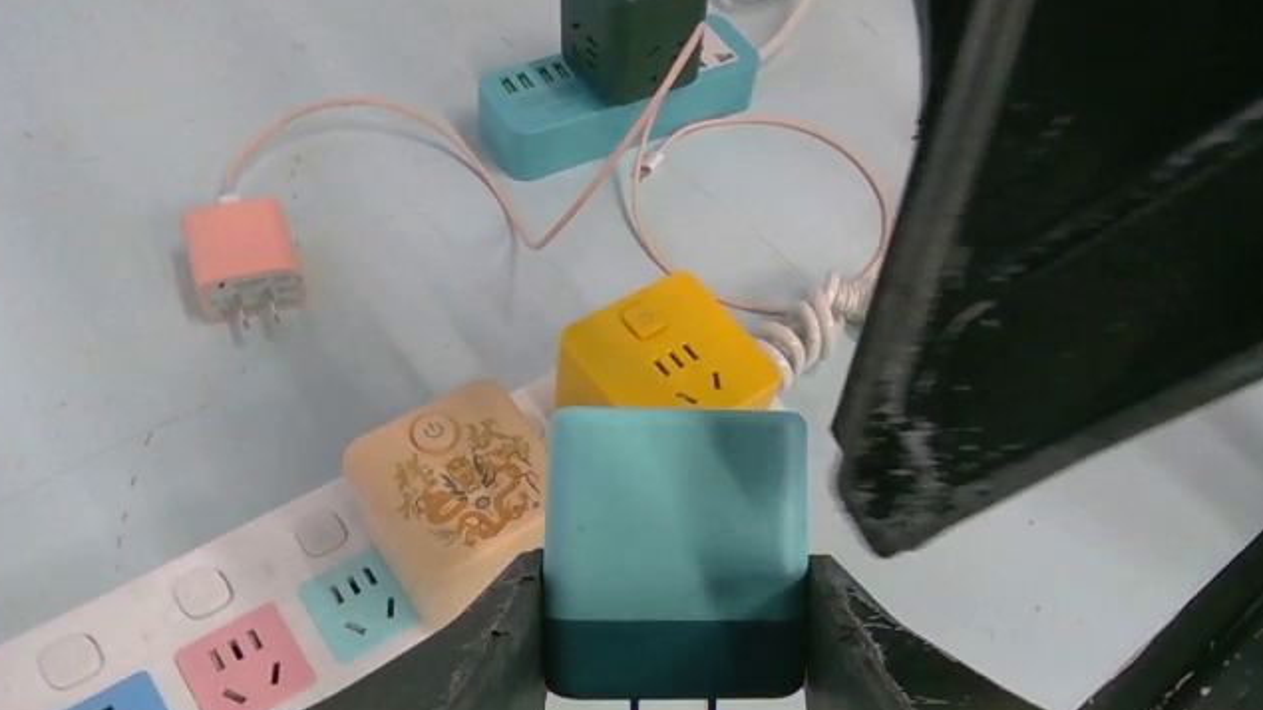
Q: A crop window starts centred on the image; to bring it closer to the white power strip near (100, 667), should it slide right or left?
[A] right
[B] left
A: B
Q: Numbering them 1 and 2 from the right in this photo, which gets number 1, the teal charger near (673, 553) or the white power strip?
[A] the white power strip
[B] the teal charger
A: B
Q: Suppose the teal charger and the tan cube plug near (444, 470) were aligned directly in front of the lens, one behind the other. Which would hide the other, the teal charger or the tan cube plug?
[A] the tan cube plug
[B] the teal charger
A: B
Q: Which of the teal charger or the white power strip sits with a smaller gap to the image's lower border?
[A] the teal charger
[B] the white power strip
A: B
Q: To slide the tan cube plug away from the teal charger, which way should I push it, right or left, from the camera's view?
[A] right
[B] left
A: B
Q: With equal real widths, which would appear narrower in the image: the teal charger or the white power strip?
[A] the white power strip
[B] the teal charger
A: A
